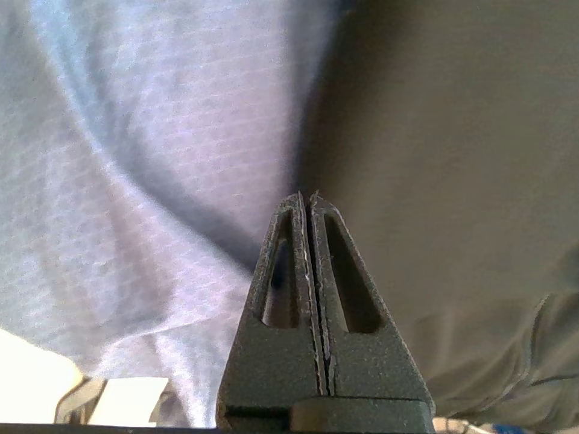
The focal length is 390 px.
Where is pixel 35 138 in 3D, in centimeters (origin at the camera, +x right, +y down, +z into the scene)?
(-12.0, -3.7, 17.9)

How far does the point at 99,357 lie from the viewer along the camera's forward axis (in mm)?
213

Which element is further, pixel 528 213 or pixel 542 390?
pixel 542 390

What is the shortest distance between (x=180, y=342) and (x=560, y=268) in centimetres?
26.0

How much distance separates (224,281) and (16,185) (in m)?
0.113

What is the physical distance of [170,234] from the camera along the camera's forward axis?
0.601ft

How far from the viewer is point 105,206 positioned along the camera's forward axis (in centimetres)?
18.5

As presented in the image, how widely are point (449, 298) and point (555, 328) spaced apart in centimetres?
15.8

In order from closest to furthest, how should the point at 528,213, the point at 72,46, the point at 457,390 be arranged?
1. the point at 72,46
2. the point at 528,213
3. the point at 457,390

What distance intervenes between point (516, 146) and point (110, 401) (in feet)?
2.026

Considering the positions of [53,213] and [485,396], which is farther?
[485,396]

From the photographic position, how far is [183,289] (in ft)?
0.630

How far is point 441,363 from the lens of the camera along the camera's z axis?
0.311m

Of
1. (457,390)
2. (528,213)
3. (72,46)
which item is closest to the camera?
(72,46)

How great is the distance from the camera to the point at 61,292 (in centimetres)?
20.0

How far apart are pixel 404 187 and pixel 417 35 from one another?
0.075m

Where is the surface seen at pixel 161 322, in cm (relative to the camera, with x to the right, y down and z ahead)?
(-6.5, 5.4, 19.6)

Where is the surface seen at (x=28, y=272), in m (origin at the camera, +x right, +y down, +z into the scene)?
(-0.139, 0.029, 0.199)

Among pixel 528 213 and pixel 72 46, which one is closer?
pixel 72 46

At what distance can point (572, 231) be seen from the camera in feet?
0.856

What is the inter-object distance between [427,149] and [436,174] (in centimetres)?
1.7

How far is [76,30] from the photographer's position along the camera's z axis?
0.168m

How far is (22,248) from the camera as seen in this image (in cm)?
19.4
